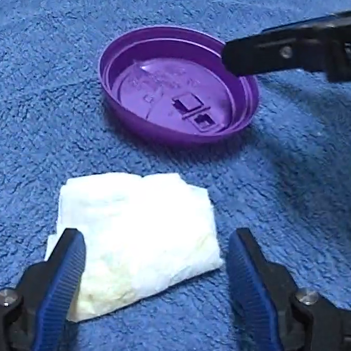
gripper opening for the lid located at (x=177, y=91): 0.09 m
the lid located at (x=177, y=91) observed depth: 0.18 m
